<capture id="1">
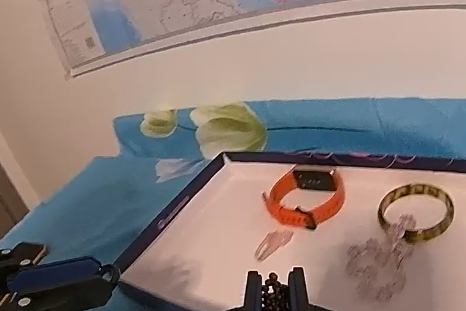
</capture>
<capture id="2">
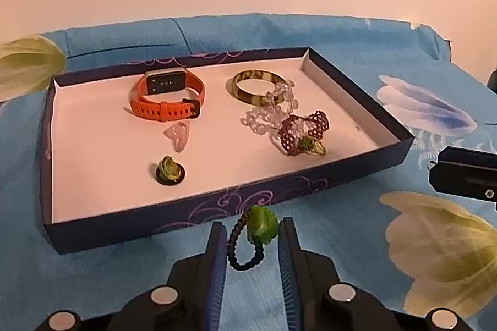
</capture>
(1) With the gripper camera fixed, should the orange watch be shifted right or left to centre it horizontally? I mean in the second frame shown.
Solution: right
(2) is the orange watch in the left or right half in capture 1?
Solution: right
